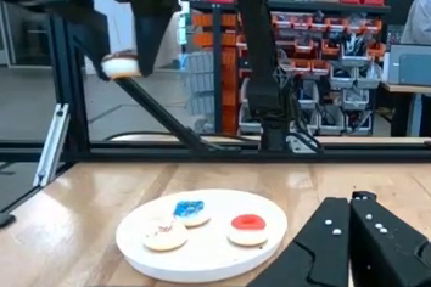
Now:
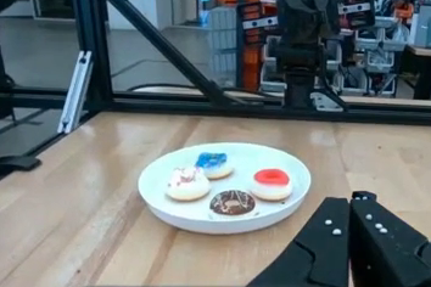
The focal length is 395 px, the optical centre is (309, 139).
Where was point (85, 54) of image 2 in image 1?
[62, 106]
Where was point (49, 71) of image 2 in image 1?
[23, 120]
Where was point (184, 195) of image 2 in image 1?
[162, 245]
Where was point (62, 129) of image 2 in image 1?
[38, 182]
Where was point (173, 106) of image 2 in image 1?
[151, 154]
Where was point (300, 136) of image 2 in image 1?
[276, 180]
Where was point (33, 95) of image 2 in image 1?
[8, 149]
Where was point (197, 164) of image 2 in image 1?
[175, 213]
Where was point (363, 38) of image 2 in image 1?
[338, 77]
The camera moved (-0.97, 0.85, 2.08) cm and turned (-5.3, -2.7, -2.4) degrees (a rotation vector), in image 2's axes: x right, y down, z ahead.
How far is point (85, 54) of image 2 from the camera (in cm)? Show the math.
Same point in image 1: (62, 106)
Lens distortion: small
Corrected for the turn = (62, 106) rotated by (5.3, 2.7, 2.4) degrees = (86, 60)
Parallax in y = 60 - 54 = 6 px, too small to triangulate
Depth ~ 65.7 cm
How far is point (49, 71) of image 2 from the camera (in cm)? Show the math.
Same point in image 1: (23, 120)
Lens distortion: small
Corrected for the turn = (23, 120) rotated by (5.3, 2.7, 2.4) degrees = (50, 73)
Parallax in y = 73 - 71 = 2 px, too small to triangulate
Depth ~ 329.9 cm
